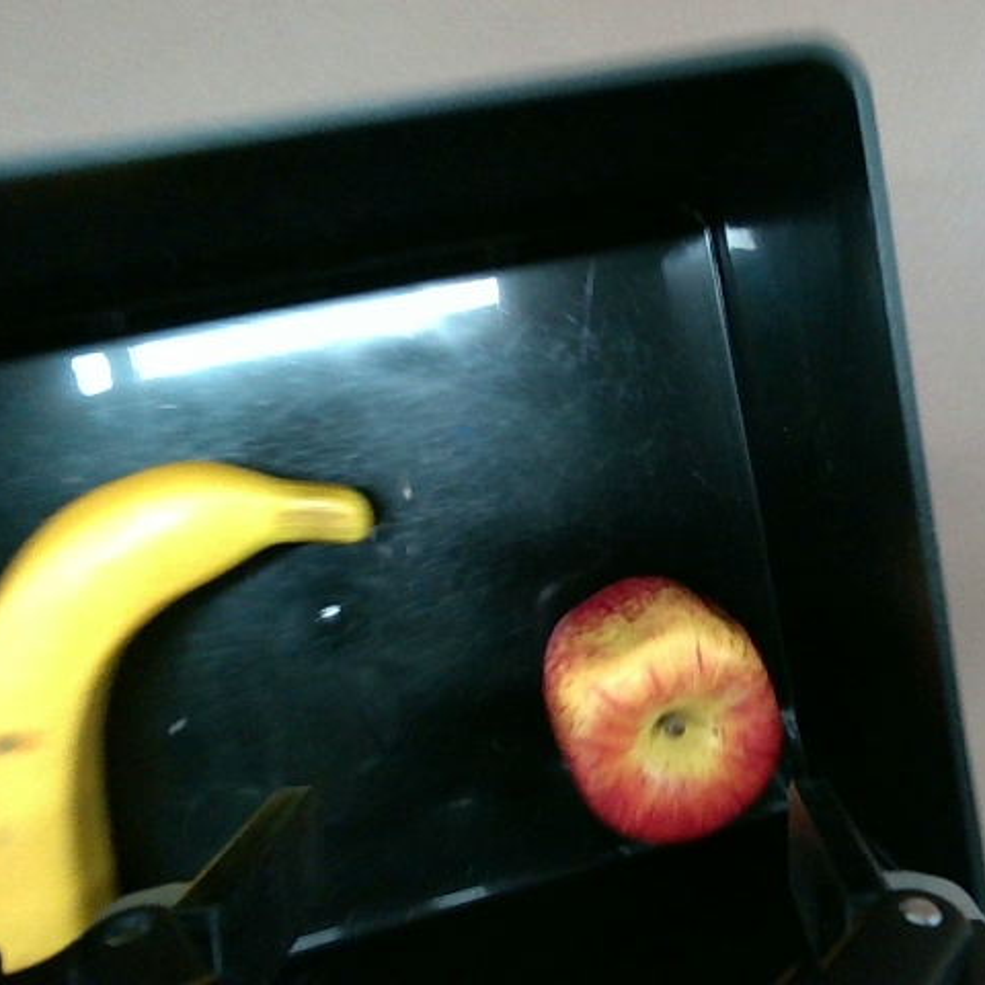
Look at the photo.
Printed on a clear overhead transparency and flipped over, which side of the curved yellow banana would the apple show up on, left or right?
Left.
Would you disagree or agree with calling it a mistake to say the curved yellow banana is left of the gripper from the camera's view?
Disagree.
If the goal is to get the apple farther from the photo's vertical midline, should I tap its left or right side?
Left.
